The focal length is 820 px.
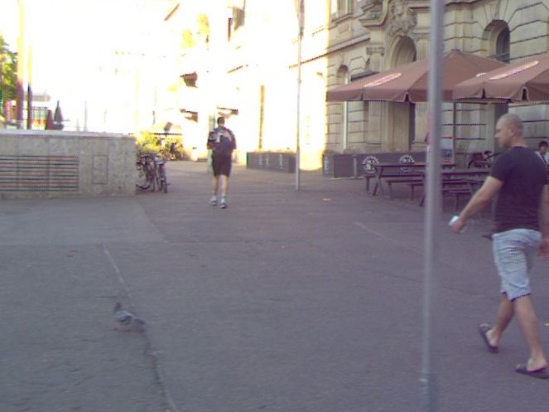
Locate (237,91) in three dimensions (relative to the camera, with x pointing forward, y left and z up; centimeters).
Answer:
(4861, 205, 649)

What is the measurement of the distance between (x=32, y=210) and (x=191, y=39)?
1752 inches

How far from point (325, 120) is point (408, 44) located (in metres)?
10.4

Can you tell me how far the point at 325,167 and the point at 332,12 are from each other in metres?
14.6

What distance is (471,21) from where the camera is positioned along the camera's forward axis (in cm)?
2582

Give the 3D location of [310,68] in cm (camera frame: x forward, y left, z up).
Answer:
(4293, -202, 698)

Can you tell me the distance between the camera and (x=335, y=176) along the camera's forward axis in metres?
22.8

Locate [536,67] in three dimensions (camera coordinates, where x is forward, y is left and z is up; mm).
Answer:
(11712, -3928, 1980)

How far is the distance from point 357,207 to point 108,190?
6.22 m

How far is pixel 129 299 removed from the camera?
7428 mm

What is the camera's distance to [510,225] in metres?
5.42

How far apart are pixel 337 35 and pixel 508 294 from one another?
110 feet

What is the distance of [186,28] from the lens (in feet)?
189

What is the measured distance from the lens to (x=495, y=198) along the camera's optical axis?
18.2 feet

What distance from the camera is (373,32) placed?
31454mm

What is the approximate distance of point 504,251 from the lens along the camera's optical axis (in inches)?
213

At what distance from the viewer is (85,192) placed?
60.2ft
